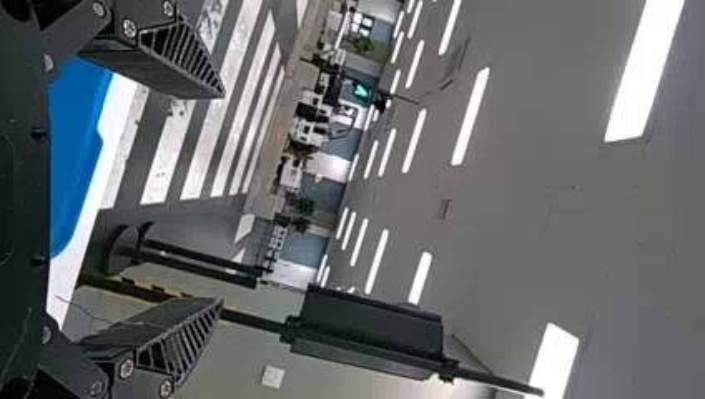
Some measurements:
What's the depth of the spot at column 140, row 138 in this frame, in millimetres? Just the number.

2038

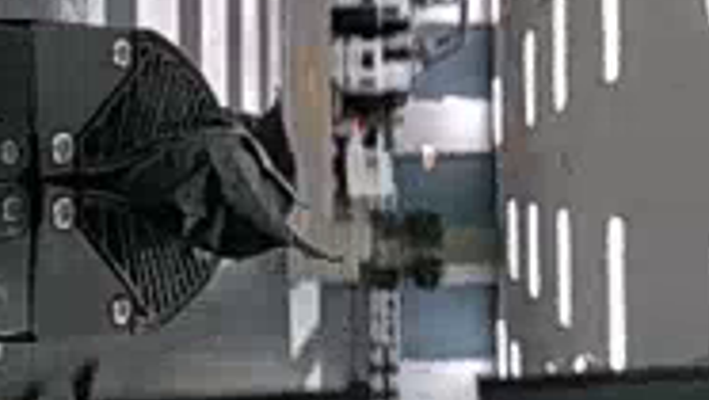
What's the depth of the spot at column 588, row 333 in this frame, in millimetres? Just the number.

7223

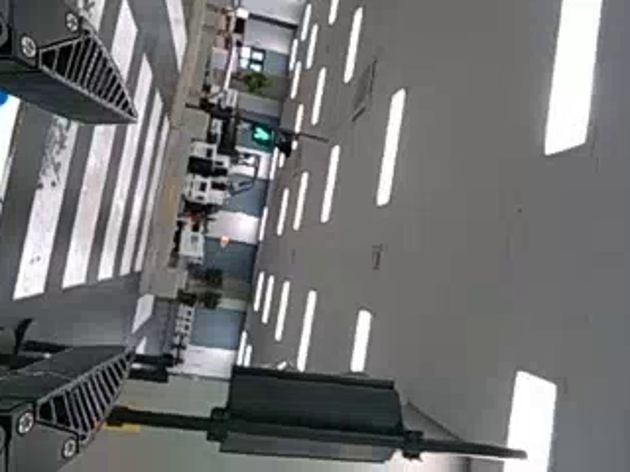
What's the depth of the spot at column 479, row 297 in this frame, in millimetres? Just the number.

2771

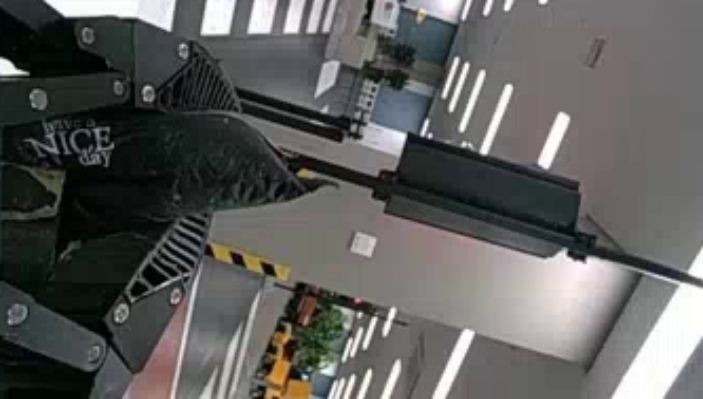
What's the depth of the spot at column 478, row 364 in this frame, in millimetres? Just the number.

4574

